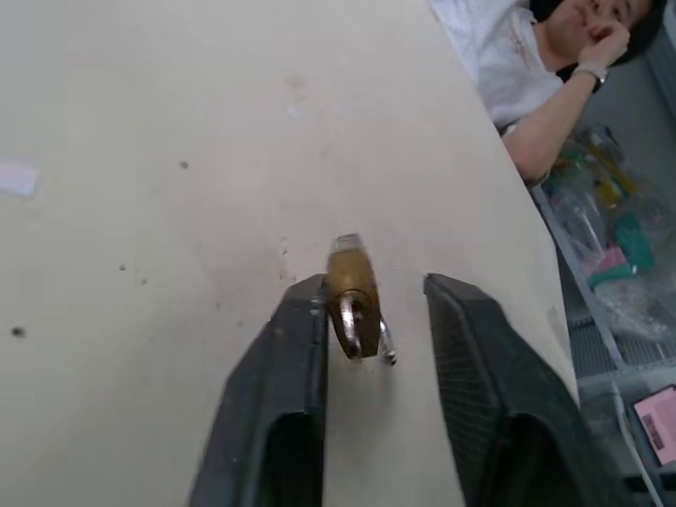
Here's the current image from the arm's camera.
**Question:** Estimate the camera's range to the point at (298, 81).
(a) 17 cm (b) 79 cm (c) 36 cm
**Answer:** (a)

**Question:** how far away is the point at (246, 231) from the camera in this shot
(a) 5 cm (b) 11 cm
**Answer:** (b)

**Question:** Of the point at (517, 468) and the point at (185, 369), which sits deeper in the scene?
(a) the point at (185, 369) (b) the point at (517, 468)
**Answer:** (a)

